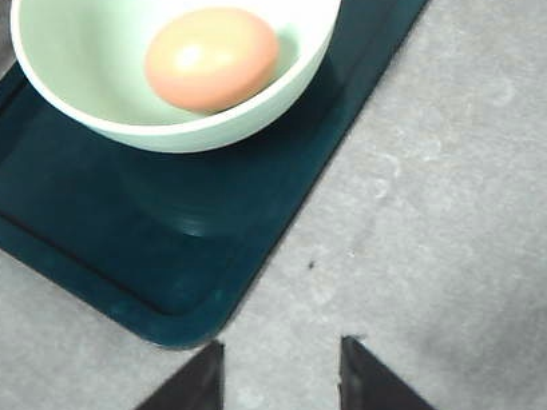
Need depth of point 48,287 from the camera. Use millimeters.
268 millimetres

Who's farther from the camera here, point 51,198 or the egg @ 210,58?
point 51,198

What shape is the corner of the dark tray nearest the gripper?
Rounded

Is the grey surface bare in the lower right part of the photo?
Yes, it's bare there.

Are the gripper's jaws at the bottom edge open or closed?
The jaws are open, with a gap between them.

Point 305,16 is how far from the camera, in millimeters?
264 millimetres

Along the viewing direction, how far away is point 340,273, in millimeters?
254 millimetres

